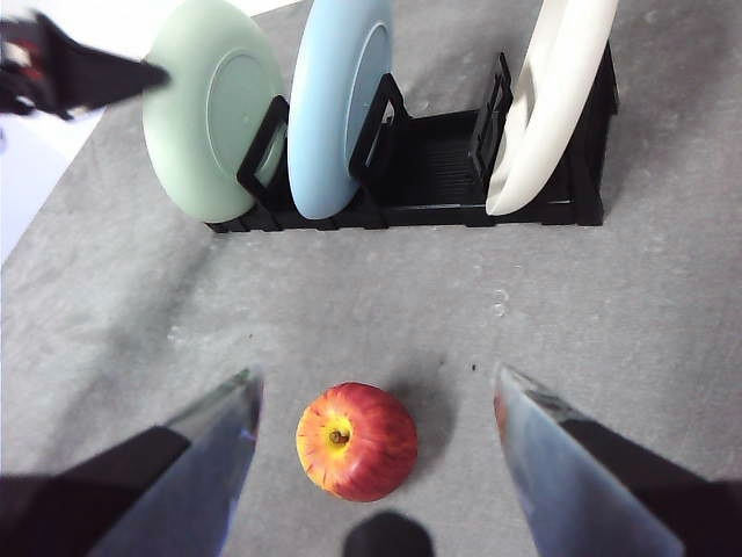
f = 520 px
how do i move the hand so it points straight at the plate seen at 202,118, left/right and up/down
A) 14 cm to the left and 4 cm down B) 14 cm to the right and 4 cm down C) 14 cm to the left and 4 cm up D) 14 cm to the right and 4 cm up
C)
What is the apple's position relative to the fingertips, in the tool frame?
A) 1 cm to the left, 12 cm up and 14 cm forward B) 1 cm to the left, 12 cm down and 14 cm forward
B)
What is the forward (approach-axis) distance from the jaw tips to the plate seen at 202,118?
A) 8 cm B) 4 cm C) 33 cm D) 16 cm
C)
